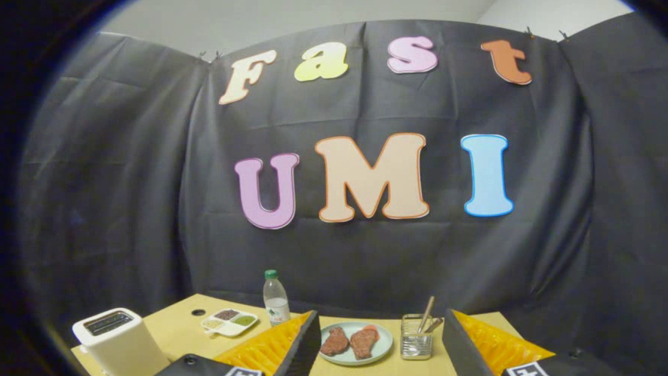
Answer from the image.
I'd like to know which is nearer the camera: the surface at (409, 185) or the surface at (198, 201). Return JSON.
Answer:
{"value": "surface at (409, 185)"}
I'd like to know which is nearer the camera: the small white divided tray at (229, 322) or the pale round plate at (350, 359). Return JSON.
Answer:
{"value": "pale round plate"}
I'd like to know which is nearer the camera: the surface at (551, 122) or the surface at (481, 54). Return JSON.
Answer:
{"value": "surface at (551, 122)"}
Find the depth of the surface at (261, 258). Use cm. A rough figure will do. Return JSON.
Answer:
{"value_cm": 92}
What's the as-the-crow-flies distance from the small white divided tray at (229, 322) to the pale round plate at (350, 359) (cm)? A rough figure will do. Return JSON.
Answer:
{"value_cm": 41}
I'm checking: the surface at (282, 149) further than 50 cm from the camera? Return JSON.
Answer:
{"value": true}
